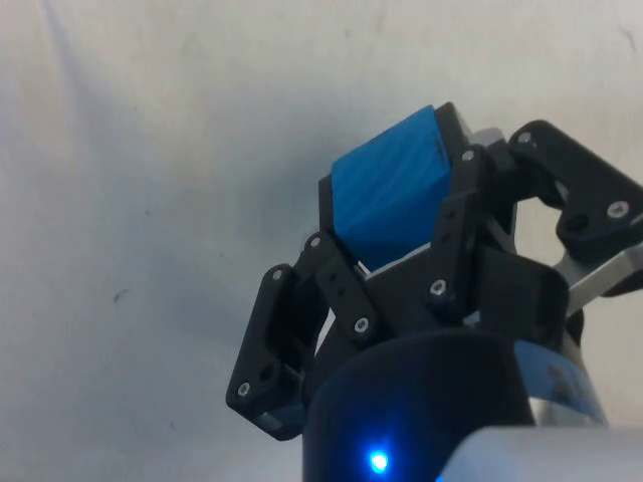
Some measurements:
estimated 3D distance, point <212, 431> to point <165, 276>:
5.9 inches.
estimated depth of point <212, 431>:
18.8 inches.
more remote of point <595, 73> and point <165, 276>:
Point <165, 276>.
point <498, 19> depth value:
12.4 inches.
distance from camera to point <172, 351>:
16.9 inches.
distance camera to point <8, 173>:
13.7 inches.
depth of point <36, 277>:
15.3 inches.
